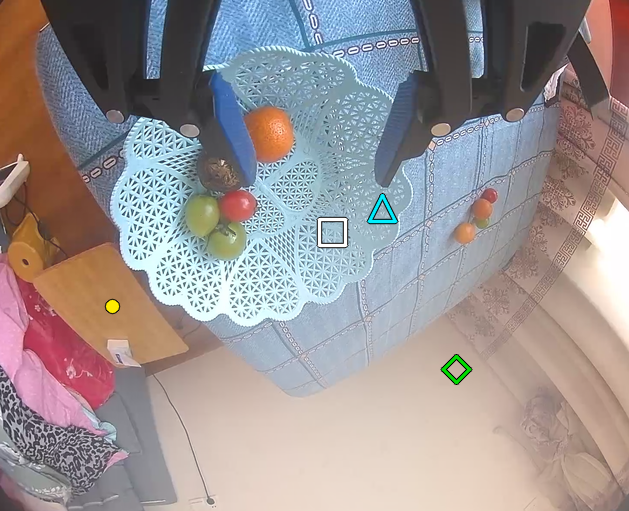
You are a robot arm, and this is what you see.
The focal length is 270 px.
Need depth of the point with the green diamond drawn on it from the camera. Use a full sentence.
Measured from the camera, the point with the green diamond drawn on it is 42.7 inches away.
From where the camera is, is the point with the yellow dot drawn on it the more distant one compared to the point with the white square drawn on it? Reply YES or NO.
YES
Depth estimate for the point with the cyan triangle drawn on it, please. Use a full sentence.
The point with the cyan triangle drawn on it sits 8.7 inches from the camera.
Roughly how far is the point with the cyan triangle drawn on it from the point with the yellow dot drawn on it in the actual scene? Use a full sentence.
In the real scene, the point with the cyan triangle drawn on it and the point with the yellow dot drawn on it are separated by 34.8 inches, point to point.
